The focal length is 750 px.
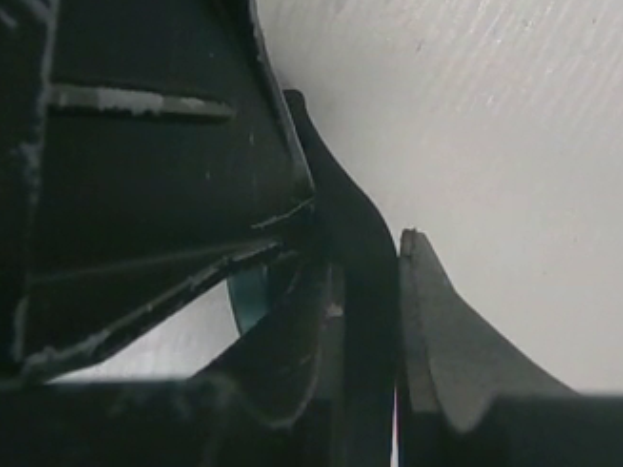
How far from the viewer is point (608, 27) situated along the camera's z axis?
0.640 feet

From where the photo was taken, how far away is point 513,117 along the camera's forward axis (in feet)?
0.670

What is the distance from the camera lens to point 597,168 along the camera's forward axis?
0.725 feet

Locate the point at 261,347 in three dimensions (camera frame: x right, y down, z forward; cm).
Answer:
(-0.6, 1.3, 9.1)

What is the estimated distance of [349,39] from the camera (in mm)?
181

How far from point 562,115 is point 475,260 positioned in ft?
0.171

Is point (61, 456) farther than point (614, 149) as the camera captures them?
No

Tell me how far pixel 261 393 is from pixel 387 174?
13.6 cm

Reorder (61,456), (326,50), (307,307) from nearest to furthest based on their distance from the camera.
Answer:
(61,456) → (307,307) → (326,50)

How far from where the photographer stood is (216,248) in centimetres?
10.5

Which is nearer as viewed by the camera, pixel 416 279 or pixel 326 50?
pixel 416 279

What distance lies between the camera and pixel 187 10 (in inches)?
3.55

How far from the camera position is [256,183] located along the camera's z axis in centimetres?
11.2

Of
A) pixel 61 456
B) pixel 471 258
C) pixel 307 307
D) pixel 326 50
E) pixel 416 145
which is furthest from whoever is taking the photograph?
pixel 471 258

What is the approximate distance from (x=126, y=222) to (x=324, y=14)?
0.345 feet

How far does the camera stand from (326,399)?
0.074 metres

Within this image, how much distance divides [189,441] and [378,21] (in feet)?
0.520

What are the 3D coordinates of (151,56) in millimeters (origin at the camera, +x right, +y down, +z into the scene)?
(-18, -20, 86)

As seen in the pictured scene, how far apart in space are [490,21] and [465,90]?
2.0cm

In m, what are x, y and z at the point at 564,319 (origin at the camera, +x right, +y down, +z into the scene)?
(0.088, 0.030, 0.253)

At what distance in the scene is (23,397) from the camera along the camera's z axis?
36 mm

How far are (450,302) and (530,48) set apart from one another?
115 millimetres

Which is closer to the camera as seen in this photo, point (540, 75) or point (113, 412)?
point (113, 412)
